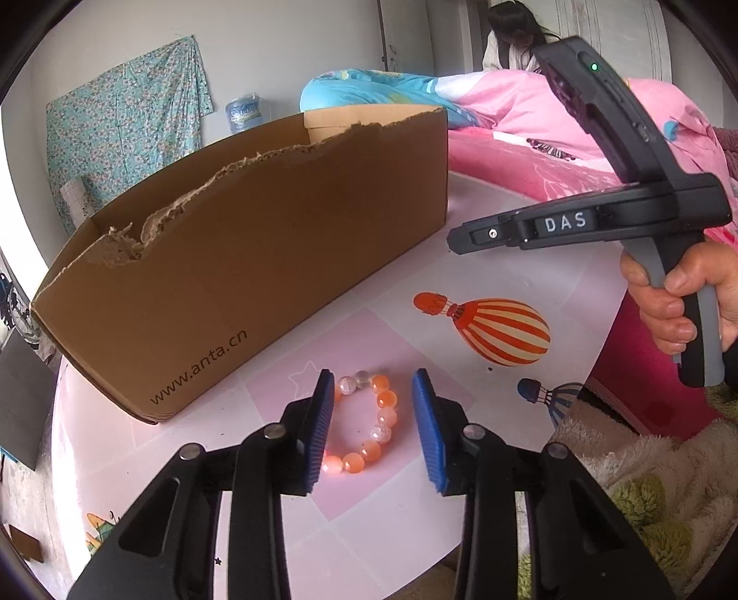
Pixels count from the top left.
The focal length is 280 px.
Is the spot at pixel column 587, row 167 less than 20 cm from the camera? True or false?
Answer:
false
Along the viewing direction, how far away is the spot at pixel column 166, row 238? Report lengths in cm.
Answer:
It's about 8.8 cm away.
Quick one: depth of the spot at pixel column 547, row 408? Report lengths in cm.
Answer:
I'd say 12.0 cm.
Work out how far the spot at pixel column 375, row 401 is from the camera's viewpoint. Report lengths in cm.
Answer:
13.8 cm from the camera.
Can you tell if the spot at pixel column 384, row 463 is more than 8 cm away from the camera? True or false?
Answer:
true
